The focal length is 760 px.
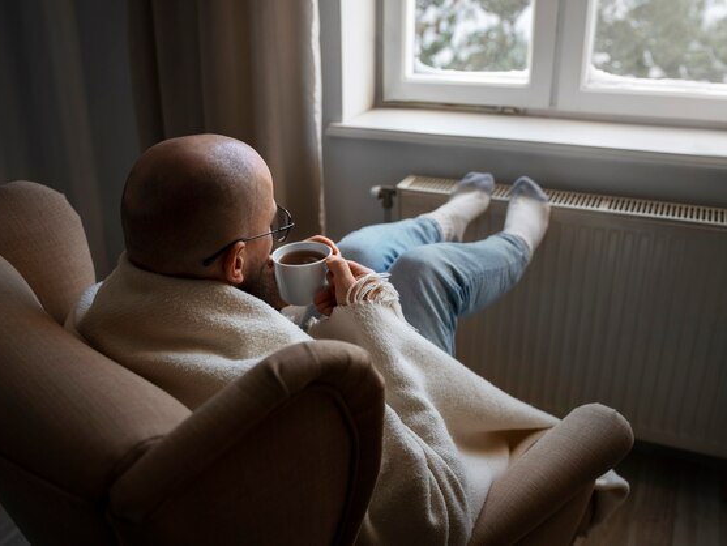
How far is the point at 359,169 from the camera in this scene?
1988 millimetres

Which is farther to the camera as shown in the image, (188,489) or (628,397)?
(628,397)

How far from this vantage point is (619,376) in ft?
5.92

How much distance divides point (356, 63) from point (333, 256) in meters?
1.02

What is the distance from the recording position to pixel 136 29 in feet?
6.05

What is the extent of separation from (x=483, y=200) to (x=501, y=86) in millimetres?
410

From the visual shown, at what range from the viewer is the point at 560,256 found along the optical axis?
1.76 meters

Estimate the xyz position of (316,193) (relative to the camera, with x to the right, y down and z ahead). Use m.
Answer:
(-0.12, -0.20, 1.88)

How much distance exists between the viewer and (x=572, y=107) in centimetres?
195

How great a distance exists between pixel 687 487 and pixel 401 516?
1.24 metres

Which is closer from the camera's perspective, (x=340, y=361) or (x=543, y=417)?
(x=340, y=361)

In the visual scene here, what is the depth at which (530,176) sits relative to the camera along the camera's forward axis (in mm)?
1834

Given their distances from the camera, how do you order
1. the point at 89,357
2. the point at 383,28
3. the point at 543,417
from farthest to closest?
the point at 383,28
the point at 543,417
the point at 89,357

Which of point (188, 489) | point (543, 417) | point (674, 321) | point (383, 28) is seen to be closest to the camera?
point (188, 489)

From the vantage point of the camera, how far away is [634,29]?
1.83 metres

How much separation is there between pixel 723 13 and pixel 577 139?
43 cm

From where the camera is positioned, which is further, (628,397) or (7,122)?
(7,122)

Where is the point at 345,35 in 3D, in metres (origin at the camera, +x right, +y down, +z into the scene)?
(-0.05, -0.59, 1.90)

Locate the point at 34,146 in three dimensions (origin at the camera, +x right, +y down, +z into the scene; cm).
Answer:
(-97, -37, 225)

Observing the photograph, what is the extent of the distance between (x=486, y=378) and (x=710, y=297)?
1.89 ft

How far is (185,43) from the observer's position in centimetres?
183

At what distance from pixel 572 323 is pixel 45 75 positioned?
158 cm

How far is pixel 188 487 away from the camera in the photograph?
65 cm
